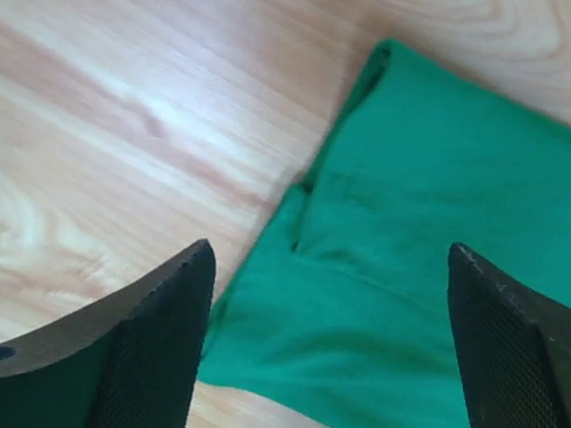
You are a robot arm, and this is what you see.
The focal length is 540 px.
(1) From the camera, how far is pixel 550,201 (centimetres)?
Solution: 24.2
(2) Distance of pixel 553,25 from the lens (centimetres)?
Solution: 20.9
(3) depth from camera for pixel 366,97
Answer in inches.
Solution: 8.8
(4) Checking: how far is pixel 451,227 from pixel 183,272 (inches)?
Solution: 6.4
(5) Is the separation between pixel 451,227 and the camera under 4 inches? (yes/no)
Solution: no
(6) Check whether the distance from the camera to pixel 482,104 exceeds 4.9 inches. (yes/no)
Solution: yes
